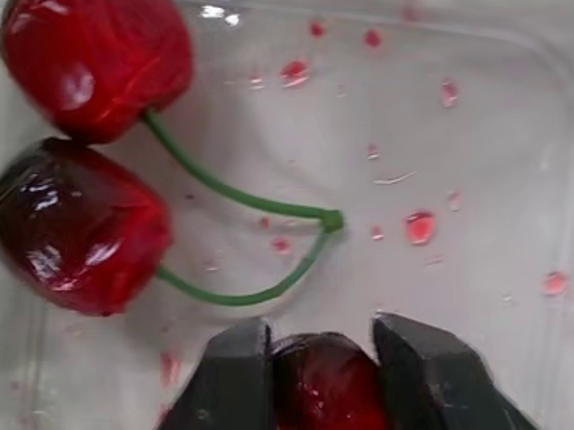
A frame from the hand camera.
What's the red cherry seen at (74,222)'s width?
30 mm

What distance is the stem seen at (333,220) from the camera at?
116 mm

